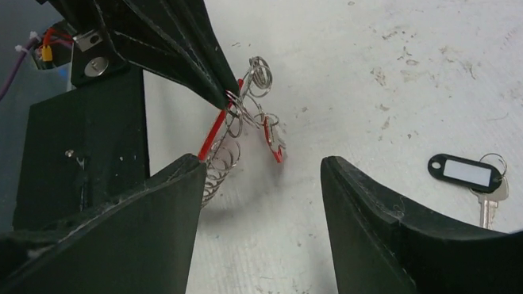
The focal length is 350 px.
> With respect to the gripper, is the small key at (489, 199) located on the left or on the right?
Right
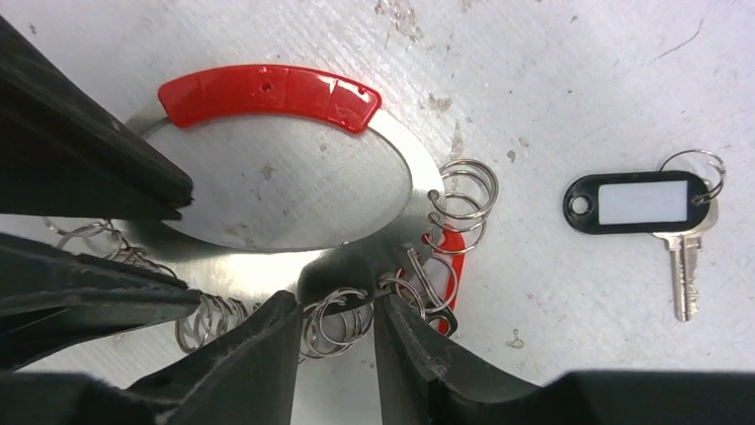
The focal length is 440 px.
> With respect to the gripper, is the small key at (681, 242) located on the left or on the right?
Right
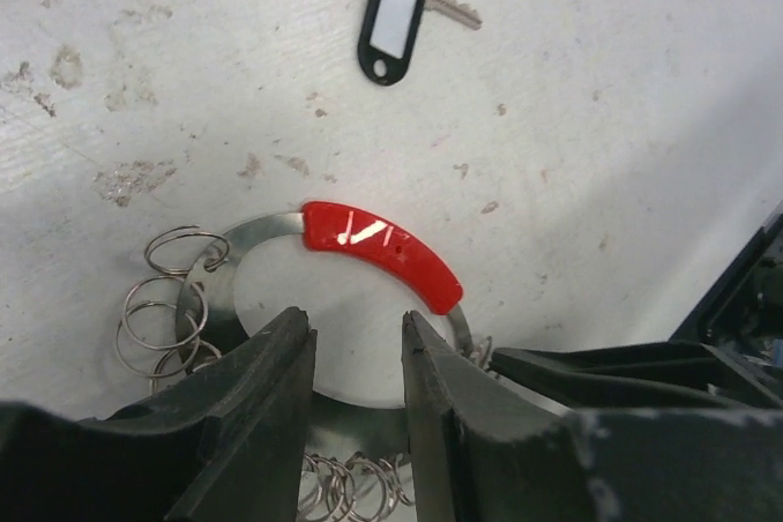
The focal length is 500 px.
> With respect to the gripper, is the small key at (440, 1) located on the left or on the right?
Right
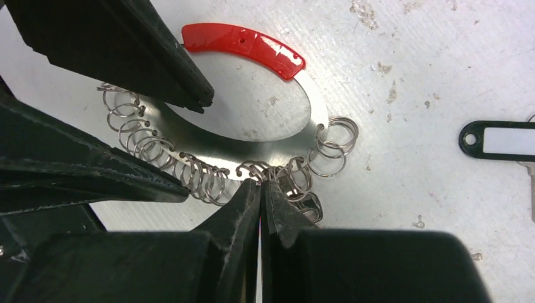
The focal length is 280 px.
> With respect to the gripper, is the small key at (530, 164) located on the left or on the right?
Right
